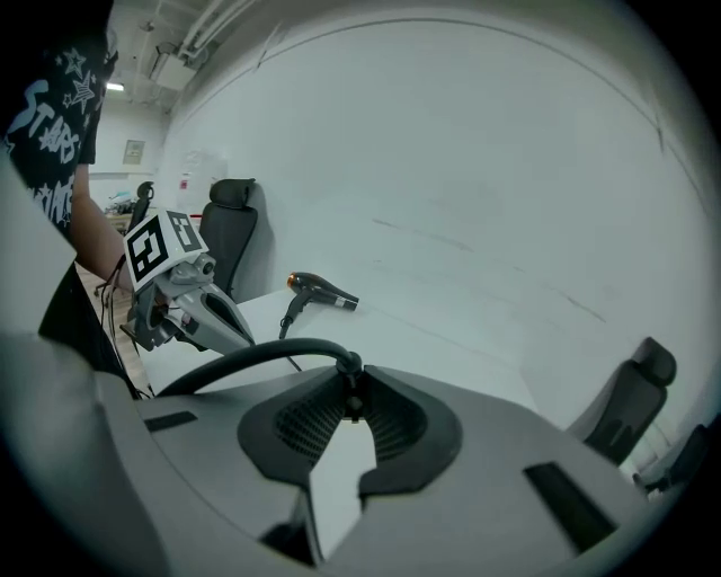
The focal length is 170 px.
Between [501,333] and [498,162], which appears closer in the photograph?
[498,162]

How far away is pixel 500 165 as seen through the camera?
36.1 cm

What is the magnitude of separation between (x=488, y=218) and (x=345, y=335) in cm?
53.7

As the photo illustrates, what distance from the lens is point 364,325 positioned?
510mm

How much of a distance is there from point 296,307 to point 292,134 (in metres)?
0.775

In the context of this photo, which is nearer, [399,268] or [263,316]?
[263,316]

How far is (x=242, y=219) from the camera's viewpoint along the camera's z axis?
0.690 meters

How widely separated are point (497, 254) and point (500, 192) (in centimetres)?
18.9

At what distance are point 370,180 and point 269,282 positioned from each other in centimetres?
67.7

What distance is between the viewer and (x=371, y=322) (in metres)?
0.531

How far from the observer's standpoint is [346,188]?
0.566 meters

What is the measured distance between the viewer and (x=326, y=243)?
0.647 meters

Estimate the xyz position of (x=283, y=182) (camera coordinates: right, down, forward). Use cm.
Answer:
(-34.5, -46.5, 66.7)

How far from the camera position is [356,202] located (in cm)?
56.4

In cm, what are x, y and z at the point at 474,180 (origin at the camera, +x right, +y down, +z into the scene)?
(34.6, -31.0, 40.6)

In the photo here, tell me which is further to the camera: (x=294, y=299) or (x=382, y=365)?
(x=294, y=299)

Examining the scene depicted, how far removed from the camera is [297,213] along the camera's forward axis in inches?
26.36

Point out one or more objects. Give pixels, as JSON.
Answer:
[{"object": "black cord", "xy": [248, 353]}]
